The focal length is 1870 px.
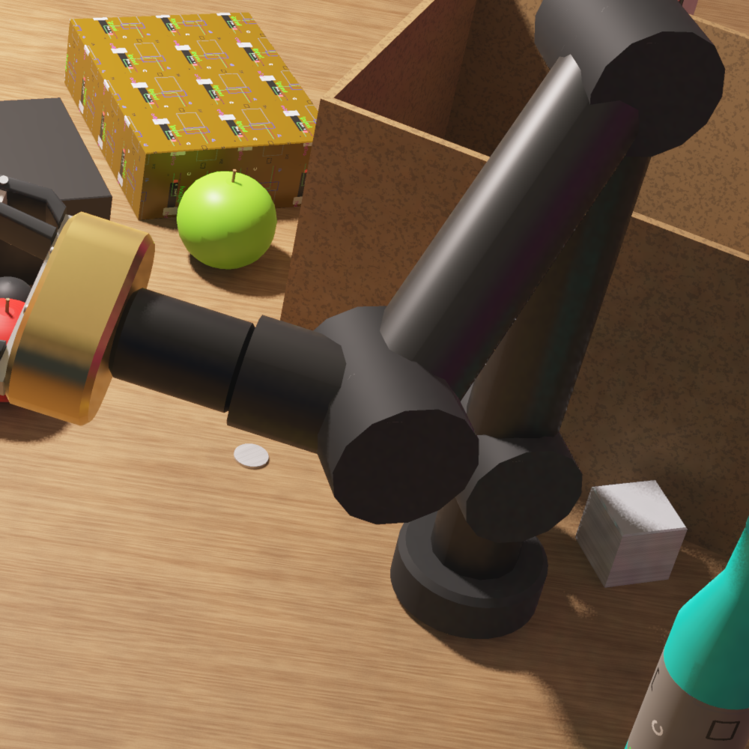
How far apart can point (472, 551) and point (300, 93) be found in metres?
0.52

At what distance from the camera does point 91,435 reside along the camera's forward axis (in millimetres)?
1229

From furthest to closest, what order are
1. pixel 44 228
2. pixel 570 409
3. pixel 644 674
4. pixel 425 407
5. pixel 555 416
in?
1. pixel 570 409
2. pixel 644 674
3. pixel 555 416
4. pixel 44 228
5. pixel 425 407

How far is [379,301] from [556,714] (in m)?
0.31

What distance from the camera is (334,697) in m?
1.09

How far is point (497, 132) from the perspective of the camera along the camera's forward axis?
1.49m

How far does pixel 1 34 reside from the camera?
161.9cm

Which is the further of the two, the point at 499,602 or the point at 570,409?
the point at 570,409

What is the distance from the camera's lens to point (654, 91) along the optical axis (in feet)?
3.01

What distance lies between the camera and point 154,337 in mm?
878

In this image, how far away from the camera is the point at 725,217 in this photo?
1.45 meters

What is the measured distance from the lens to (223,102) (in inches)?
58.02

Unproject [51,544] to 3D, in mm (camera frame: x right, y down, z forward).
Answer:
(-198, 104, 1144)

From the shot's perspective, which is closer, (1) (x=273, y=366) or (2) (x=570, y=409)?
(1) (x=273, y=366)

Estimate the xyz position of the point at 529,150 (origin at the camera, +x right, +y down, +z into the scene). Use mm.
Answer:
(76, -109, 908)

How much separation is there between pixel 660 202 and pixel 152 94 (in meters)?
0.41

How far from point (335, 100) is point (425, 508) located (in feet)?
1.25
